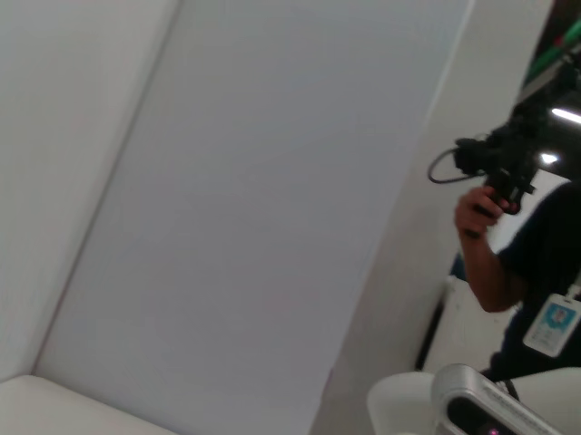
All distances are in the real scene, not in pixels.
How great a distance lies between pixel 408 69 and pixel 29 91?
477mm

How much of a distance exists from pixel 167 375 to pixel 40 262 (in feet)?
0.756

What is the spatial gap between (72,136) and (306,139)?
0.303 metres

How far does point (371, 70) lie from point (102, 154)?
38.3cm

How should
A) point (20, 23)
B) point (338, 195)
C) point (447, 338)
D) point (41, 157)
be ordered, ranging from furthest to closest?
point (447, 338)
point (338, 195)
point (41, 157)
point (20, 23)

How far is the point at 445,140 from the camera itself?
1652mm

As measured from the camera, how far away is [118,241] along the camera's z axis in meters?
0.786

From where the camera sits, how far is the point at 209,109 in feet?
2.562

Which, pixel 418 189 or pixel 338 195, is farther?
pixel 418 189

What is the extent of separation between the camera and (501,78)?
1.711m

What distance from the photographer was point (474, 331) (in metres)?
1.558

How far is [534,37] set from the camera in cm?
173.4

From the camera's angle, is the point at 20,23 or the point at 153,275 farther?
the point at 153,275

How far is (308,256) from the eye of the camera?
2.508 feet

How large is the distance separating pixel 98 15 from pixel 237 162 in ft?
0.848

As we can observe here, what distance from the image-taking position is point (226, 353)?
768 millimetres

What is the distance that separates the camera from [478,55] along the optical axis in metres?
1.707

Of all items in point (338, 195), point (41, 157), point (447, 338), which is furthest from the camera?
point (447, 338)

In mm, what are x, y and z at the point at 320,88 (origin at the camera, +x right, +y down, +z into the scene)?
(50, -183, 768)

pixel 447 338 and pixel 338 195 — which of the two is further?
pixel 447 338

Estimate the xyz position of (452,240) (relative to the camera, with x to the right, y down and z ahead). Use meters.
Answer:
(0.484, 0.059, 1.598)

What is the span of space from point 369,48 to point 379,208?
0.222 m

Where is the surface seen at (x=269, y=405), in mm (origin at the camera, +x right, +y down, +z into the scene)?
(-21, 255, 761)
